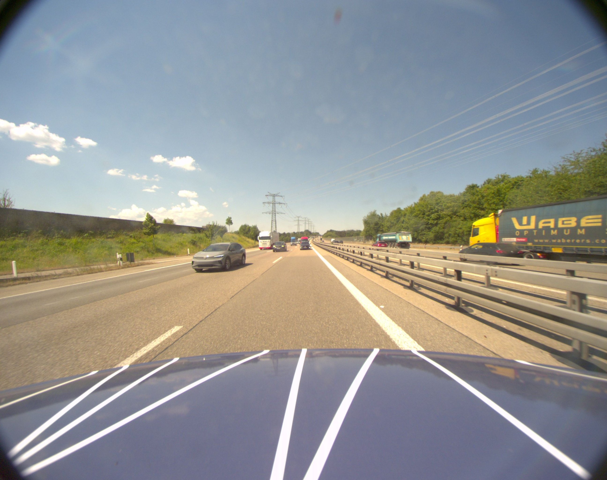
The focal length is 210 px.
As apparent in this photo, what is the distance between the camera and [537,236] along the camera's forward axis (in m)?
14.2

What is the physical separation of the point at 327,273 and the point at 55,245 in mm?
28703

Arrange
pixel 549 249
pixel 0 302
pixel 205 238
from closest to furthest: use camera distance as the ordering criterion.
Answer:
pixel 0 302 → pixel 549 249 → pixel 205 238

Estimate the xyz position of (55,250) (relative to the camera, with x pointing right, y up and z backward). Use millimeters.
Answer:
(-24741, -787, -21125)

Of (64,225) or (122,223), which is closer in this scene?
(64,225)

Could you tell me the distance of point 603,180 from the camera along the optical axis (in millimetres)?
24330

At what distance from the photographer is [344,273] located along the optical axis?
10.7m

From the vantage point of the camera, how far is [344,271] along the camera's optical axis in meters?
11.5

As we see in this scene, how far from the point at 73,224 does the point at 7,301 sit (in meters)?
25.7

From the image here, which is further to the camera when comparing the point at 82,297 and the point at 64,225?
the point at 64,225

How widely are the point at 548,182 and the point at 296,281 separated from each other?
41113 mm

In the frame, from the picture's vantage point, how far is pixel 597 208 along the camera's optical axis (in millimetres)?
11259

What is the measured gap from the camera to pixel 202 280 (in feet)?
32.3

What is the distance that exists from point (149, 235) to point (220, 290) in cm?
3061

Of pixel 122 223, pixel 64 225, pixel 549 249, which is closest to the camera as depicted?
pixel 549 249

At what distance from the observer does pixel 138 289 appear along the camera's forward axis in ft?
27.3

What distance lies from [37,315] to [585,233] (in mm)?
23258

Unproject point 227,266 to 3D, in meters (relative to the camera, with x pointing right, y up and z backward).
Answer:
(-4.38, -1.34, -12.08)

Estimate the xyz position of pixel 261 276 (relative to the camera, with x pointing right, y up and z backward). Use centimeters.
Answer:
(-209, -168, -1038)

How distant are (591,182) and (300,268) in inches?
1449

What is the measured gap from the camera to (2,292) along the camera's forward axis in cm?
865

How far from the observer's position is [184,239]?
1645 inches
